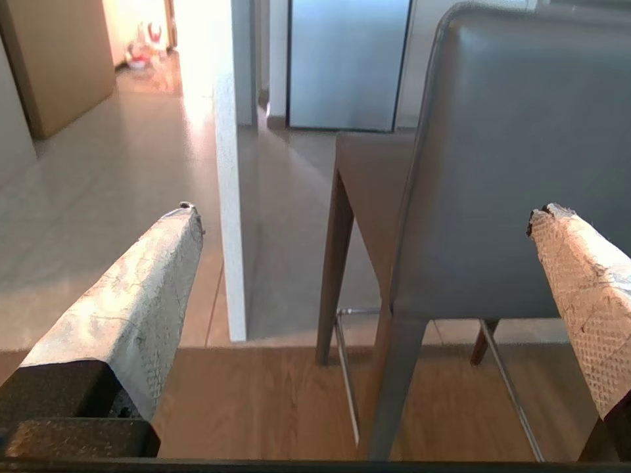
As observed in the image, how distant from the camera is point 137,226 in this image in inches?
59.67

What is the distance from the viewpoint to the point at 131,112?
2624mm

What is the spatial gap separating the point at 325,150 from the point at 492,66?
1982 mm

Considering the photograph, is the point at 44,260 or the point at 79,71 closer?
the point at 44,260

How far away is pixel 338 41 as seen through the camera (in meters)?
2.252

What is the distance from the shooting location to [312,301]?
1.225m

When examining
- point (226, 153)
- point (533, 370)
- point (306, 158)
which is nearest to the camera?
point (226, 153)

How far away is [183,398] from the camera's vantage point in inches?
36.82

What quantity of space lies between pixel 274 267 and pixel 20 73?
161.1 centimetres

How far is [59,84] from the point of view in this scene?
2.282m

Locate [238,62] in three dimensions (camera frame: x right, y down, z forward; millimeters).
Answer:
(-139, -317, 792)

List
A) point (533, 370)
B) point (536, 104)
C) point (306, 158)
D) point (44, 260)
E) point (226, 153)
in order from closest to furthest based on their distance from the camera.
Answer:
point (536, 104) → point (226, 153) → point (533, 370) → point (44, 260) → point (306, 158)

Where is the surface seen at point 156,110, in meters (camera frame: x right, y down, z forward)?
(-0.965, -0.770, 2.664)

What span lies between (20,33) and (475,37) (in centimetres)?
231.5

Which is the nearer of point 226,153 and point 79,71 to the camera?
point 226,153

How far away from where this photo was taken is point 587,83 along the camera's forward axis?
286mm

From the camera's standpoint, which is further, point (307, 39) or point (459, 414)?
point (307, 39)

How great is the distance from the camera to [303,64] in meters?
2.306

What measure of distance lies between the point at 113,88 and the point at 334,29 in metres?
1.639

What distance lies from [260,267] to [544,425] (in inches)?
33.96

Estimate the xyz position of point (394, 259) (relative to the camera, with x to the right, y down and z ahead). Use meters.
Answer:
(0.068, 0.020, 0.372)

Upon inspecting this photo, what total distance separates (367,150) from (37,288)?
1.042 m

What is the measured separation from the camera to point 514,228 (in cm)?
34.8
